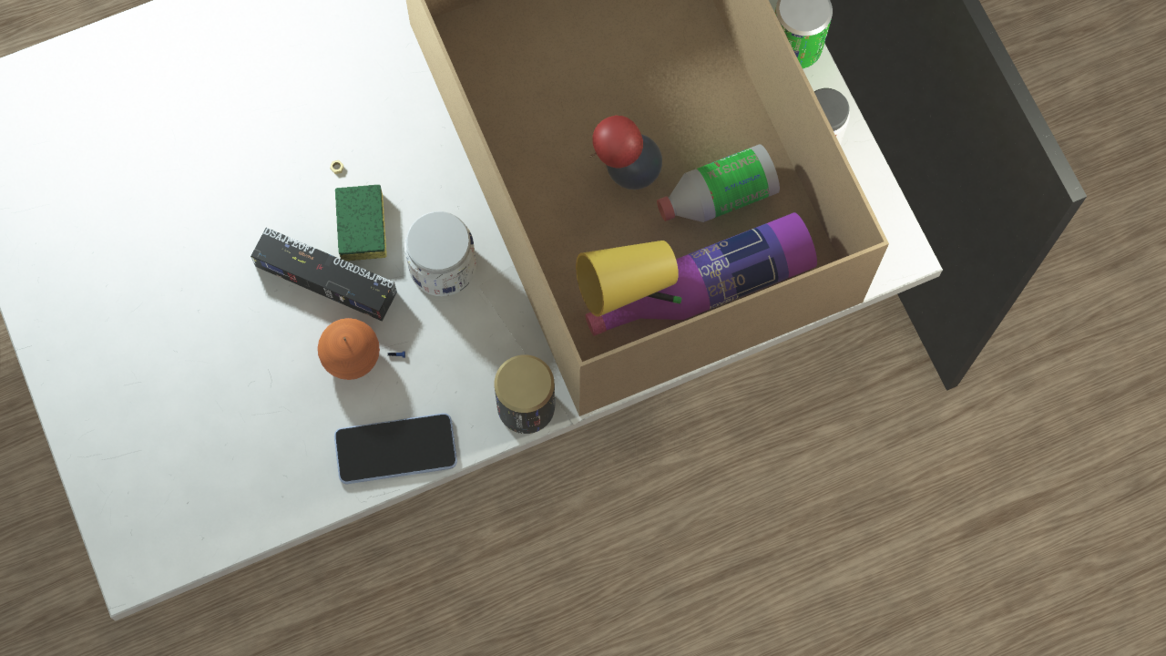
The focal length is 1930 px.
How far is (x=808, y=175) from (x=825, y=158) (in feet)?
0.355

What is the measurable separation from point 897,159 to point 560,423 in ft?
2.862

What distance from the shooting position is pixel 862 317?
3.315 meters

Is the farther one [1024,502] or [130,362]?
[1024,502]

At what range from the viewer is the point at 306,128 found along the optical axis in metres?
2.587

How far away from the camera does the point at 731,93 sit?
2.603 metres

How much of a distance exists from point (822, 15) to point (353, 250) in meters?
0.682

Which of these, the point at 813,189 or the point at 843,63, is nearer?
the point at 813,189

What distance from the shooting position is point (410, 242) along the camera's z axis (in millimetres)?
2437

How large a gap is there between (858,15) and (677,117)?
1.659 ft

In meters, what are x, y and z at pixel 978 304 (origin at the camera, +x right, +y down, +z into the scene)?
(0.604, -0.035, 2.947)

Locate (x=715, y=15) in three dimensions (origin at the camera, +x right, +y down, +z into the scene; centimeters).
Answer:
(18.1, -42.7, 263.8)

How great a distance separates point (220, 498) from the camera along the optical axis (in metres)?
2.432

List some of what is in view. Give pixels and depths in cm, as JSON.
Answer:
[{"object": "can", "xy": [525, 394], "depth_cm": 236.2}, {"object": "box", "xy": [323, 273], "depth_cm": 248.1}]

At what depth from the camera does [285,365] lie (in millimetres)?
2486

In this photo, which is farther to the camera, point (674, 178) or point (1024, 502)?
point (1024, 502)

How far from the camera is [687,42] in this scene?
103.37 inches

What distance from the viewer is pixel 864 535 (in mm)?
3198
